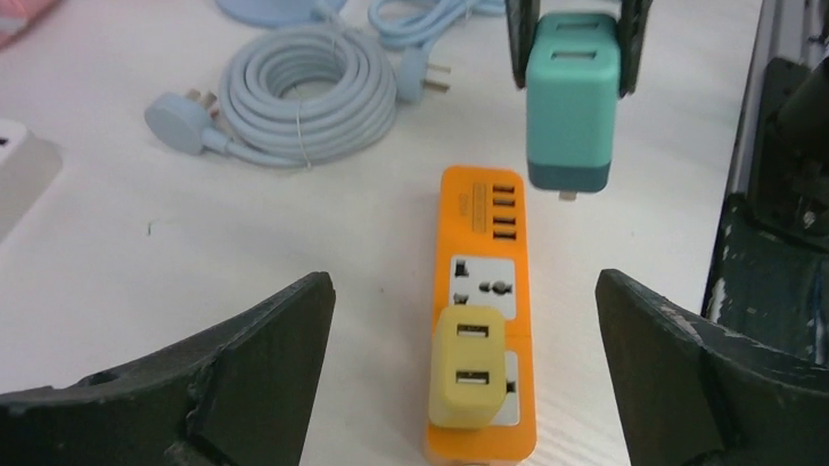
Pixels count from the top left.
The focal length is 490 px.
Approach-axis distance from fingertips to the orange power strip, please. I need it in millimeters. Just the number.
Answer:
81
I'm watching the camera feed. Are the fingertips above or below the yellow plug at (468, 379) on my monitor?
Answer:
above
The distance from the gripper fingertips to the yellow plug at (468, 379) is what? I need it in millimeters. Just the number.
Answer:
50
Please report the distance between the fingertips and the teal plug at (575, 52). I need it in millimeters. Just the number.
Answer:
73
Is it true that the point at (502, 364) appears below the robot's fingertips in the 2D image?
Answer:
yes
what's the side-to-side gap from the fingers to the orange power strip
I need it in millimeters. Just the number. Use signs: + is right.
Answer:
+8
